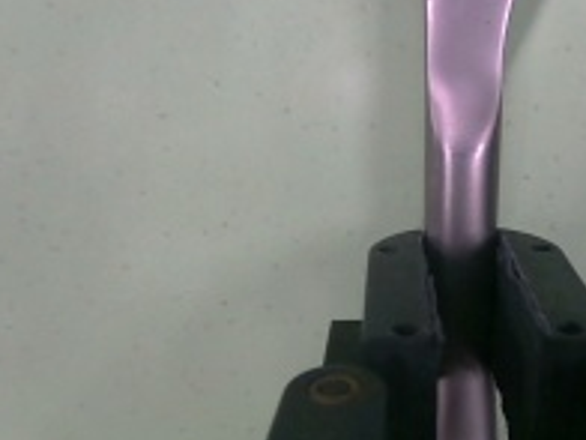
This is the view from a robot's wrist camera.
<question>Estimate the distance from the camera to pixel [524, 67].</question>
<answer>108 mm</answer>
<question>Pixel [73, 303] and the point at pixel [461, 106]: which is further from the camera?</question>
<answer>pixel [73, 303]</answer>
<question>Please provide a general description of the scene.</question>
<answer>A black gripper appears at the lower right, with a long, shiny metallic object of a pinkish tint between its jaws. The object widens and flattens toward the top of the view. The background is a plain, pale grey-green surface with small faint specks.</answer>
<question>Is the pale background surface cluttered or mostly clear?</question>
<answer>Mostly clear</answer>
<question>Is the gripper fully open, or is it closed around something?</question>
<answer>Closed around an object</answer>
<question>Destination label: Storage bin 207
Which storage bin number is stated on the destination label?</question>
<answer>Bin 207</answer>
